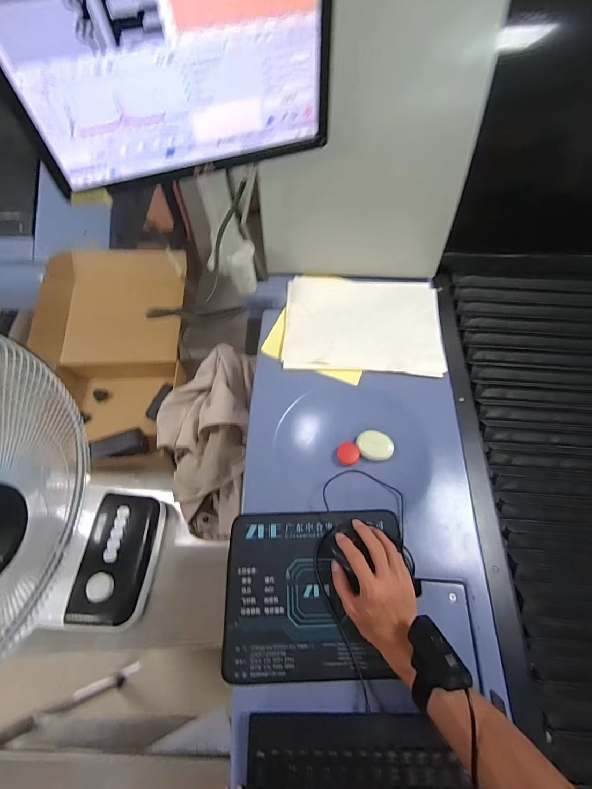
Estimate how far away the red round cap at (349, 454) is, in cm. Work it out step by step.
Endpoints: (348, 441), (348, 466)
Physical size ~ 4.4 cm
Apparent size = 466 - 441 = 25 px
Focal length ~ 350 px
Depth = focal length * physical size / apparent size = 350 * 4.4 / 25 = 61.6 cm
